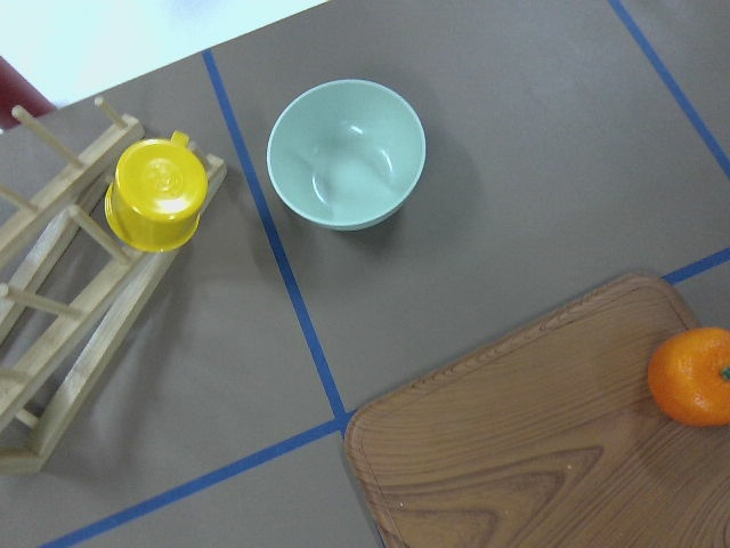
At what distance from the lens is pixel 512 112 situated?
50.8 centimetres

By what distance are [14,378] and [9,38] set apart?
47.7 centimetres

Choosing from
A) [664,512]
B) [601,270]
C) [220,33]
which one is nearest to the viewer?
[664,512]

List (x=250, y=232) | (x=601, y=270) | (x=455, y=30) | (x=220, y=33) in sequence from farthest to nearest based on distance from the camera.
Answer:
1. (x=220, y=33)
2. (x=455, y=30)
3. (x=250, y=232)
4. (x=601, y=270)

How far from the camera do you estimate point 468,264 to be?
47.1 centimetres

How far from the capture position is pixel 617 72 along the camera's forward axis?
51.0cm

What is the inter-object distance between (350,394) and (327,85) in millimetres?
269

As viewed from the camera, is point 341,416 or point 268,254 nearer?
point 341,416

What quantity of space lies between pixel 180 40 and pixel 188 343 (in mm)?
358

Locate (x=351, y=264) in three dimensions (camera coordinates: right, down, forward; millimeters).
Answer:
(-12, -12, 481)

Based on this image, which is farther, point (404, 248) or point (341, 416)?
point (404, 248)

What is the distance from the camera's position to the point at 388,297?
469mm

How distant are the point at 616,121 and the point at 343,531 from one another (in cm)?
43.5

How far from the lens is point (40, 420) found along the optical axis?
45.0 centimetres

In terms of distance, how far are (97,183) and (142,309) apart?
130 millimetres

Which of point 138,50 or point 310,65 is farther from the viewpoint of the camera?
point 138,50

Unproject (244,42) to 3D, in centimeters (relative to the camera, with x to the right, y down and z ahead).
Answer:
(-12.8, -24.7, 56.0)

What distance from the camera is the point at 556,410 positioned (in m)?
0.421

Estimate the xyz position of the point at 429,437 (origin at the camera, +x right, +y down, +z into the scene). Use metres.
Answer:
(0.051, 0.128, 0.423)

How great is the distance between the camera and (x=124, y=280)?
0.442 m

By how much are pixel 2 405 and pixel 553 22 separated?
59.1cm

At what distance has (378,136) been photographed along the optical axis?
19.33 inches

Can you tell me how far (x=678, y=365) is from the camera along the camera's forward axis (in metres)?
0.376
